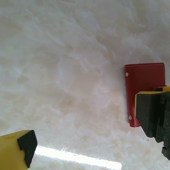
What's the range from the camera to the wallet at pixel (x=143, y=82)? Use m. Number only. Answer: 0.234
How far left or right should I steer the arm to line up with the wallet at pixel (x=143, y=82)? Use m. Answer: right: 0.065
